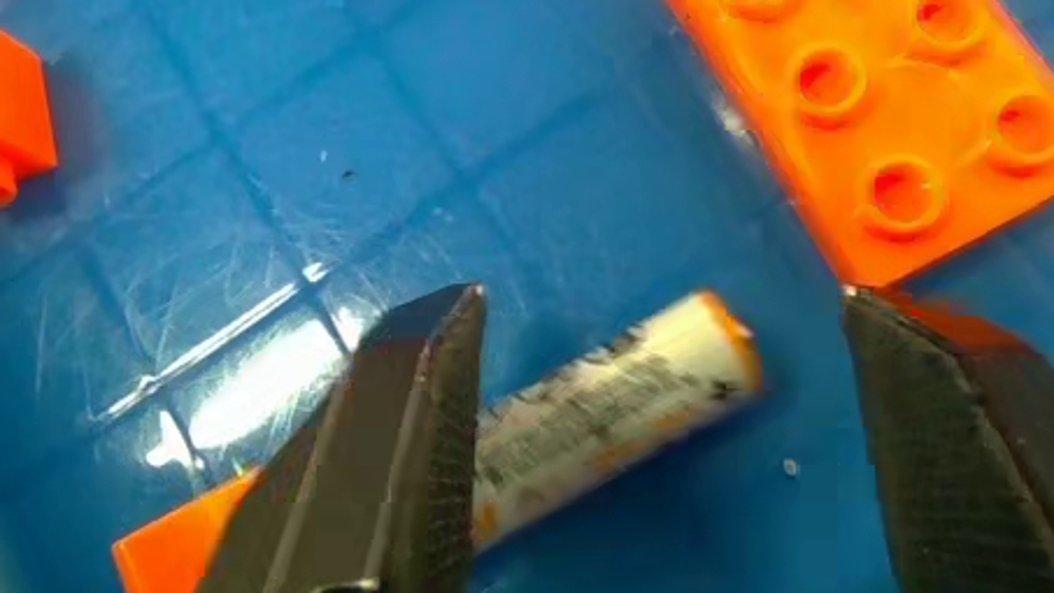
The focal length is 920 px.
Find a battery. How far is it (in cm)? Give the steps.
Position in the image: (675, 370)
Edge pixels: (571, 363), (629, 469)
Size in the image = √((629 − 571)² + (469 − 363)²) = 121 px
True size ≈ 1.4 cm
Distance from the camera = focal length × true size / size in the image = 920 × 1.4 / 121 = 10.6 cm
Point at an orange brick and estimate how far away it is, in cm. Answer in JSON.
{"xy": [915, 124], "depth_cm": 10.9}
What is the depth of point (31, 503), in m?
0.127
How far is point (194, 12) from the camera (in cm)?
14.7
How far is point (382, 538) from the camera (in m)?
0.064
